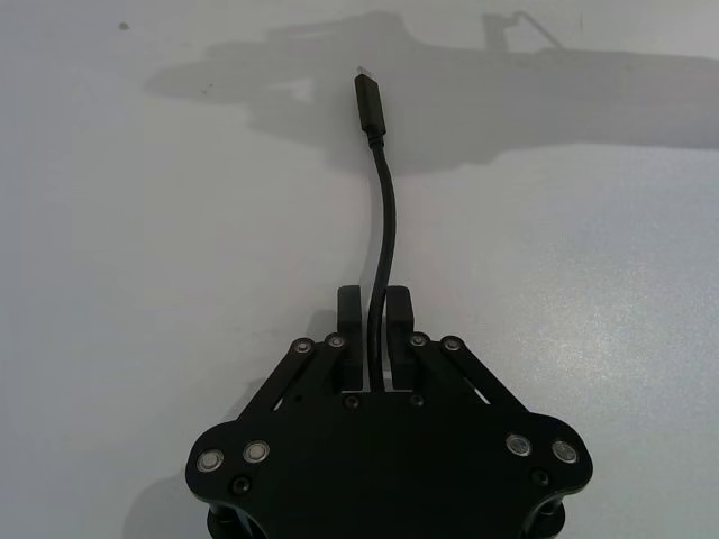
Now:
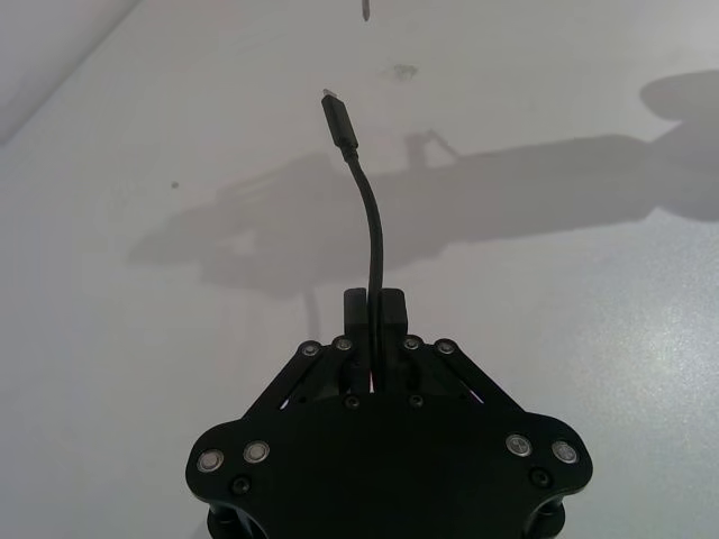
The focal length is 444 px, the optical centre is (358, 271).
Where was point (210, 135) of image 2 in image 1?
out of view
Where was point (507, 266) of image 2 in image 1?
[538, 191]
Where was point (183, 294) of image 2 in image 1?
[132, 157]
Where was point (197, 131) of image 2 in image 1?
out of view
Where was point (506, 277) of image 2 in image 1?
[535, 204]
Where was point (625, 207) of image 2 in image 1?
[677, 150]
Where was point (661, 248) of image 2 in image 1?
[711, 202]
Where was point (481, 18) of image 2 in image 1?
out of view
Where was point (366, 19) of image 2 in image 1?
out of view
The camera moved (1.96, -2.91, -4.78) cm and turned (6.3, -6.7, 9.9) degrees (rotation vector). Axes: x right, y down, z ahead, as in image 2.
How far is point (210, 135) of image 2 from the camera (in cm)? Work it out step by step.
Same point in image 1: out of view, so can't triangulate
Estimated depth ≈ 35.9 cm
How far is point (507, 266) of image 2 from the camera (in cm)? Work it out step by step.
Same point in image 1: (538, 191)
Lens distortion: small
Corrected for the turn = (538, 191) rotated by (-6.3, 6.7, -9.9) degrees = (584, 202)
Parallax in x = 584 − 507 = 77 px
Pixels from centre = 584 − 358 = 226 px
Depth = (focal length × move right − pixels from centre × move ahead) / parallax = (444 × 1.96 − 226 × (-4.78)) / 77 = (870.24 − (-1080.28)) / 77 = 1950.52 / 77 = 25.3 cm
